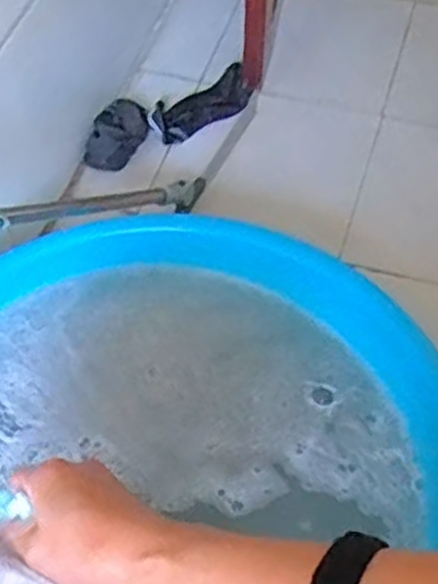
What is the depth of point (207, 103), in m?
1.141
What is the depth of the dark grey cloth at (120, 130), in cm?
112.2
